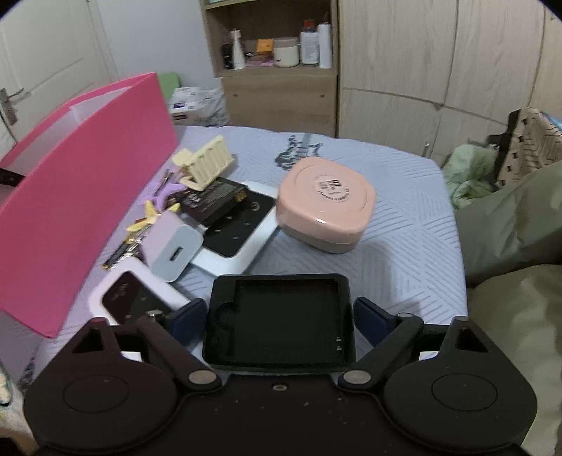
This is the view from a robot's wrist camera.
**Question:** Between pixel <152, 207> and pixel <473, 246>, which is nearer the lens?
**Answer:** Pixel <152, 207>

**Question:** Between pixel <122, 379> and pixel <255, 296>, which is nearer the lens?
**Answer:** Pixel <122, 379>

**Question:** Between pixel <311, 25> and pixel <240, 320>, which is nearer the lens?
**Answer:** Pixel <240, 320>

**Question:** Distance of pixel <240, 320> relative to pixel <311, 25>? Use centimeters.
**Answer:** ~103.6 cm

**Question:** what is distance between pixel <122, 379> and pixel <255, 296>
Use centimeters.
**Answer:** ~11.1 cm

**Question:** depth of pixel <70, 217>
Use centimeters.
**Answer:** ~16.1 cm

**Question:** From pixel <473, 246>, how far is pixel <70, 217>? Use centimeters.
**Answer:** ~51.4 cm

